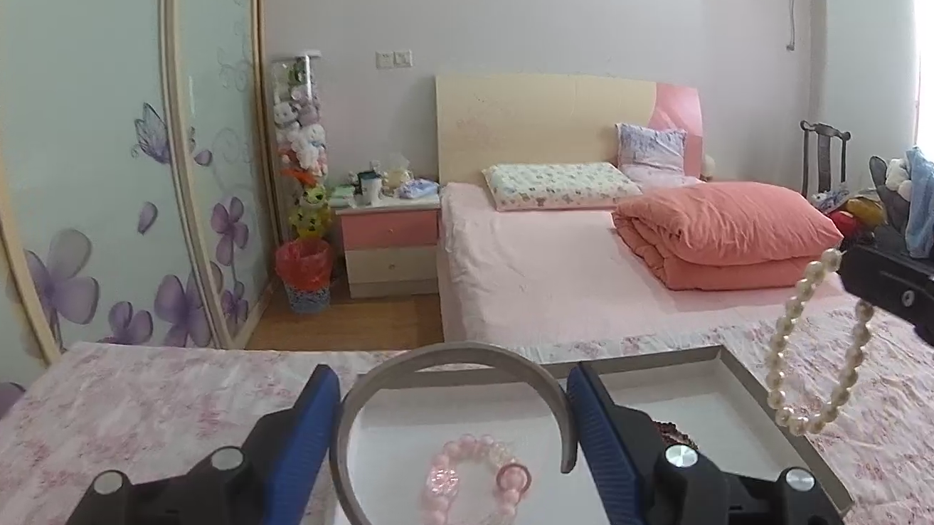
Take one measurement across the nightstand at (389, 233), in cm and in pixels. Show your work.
Real size ≈ 45.7 cm
Endpoints: (387, 198), (393, 294)
Size in the image = √((393 − 387)² + (294 − 198)²) = 96 px
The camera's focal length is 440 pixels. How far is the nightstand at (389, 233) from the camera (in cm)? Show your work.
Distance = focal length × real size / size in the image = 440 × 45.7 / 96 = 209.5 cm
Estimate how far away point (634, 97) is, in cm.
205.9
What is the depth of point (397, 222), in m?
1.926
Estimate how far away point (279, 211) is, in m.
2.207
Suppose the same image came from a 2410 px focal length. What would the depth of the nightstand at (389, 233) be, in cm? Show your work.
Distance = focal length × real size / size in the image = 2410 × 45.7 / 96 = 1147.3 cm
